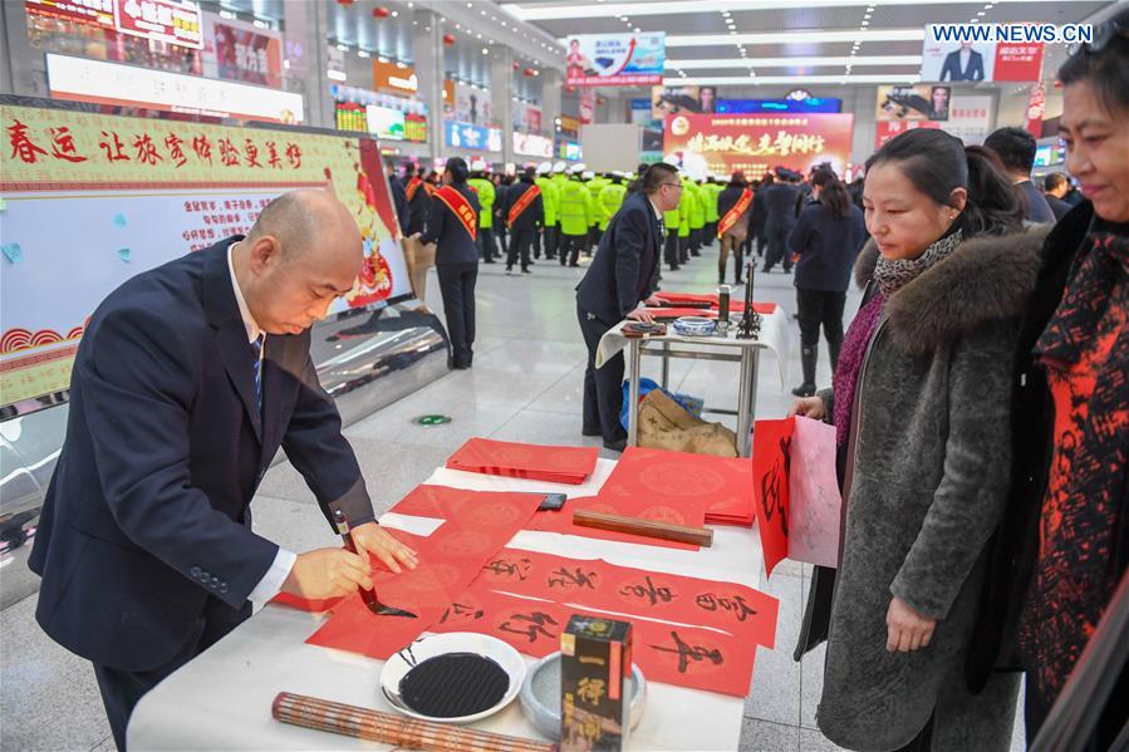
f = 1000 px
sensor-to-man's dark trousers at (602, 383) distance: 4.91 m
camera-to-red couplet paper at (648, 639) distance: 1.67 m
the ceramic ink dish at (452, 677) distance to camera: 1.56 m
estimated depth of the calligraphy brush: 1.81 m
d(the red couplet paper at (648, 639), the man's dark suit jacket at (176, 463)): 0.82 m
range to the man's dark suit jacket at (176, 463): 1.56 m
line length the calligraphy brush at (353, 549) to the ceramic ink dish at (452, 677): 0.36 m
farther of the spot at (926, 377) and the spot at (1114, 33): The spot at (926, 377)
